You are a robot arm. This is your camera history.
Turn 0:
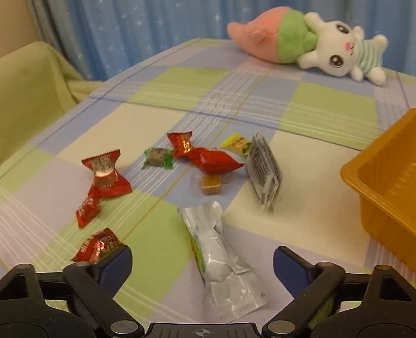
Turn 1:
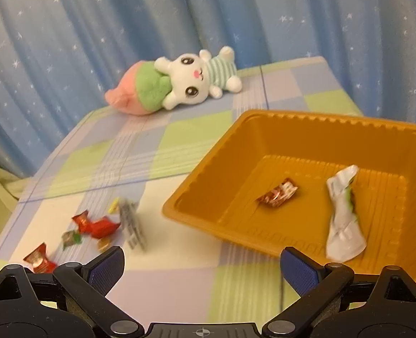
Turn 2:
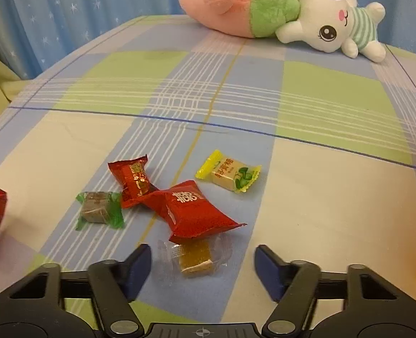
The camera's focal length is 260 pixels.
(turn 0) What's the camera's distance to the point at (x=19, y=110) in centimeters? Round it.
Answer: around 107 centimetres
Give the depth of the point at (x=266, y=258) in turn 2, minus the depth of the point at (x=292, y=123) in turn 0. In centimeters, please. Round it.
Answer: -26 centimetres
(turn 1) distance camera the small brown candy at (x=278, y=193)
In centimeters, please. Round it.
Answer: around 32 centimetres
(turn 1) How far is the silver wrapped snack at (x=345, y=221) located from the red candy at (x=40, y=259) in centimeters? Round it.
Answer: around 43 centimetres
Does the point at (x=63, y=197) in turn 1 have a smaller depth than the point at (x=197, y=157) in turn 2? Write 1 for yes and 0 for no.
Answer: 0
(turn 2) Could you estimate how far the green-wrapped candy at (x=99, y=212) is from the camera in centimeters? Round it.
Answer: around 19 centimetres
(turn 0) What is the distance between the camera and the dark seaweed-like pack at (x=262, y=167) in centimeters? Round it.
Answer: around 26 centimetres
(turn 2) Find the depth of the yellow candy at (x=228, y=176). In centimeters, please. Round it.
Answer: around 20 centimetres
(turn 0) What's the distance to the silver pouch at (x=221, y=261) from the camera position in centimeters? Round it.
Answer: around 20 centimetres
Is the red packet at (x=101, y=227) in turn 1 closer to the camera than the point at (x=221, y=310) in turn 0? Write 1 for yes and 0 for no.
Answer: 0
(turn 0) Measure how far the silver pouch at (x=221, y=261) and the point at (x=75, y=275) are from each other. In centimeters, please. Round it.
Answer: around 14 centimetres
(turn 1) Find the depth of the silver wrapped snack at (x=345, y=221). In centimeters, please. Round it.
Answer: around 25 centimetres
